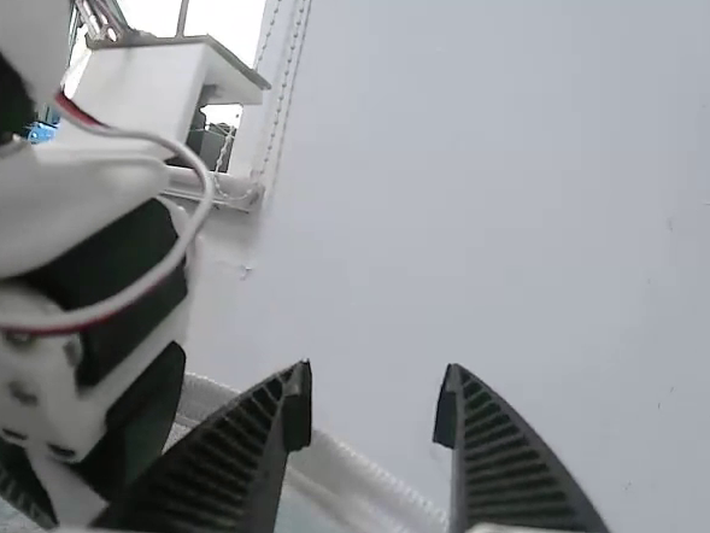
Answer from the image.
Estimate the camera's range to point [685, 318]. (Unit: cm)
Approximately 31.6 centimetres.
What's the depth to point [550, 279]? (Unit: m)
That's 0.364 metres.
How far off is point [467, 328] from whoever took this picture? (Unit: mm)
It's about 397 millimetres away.
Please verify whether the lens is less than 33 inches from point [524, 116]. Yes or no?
yes
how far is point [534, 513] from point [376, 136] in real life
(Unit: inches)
They're about 16.0 inches apart.
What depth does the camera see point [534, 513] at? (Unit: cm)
It's roughly 8.2 centimetres from the lens.
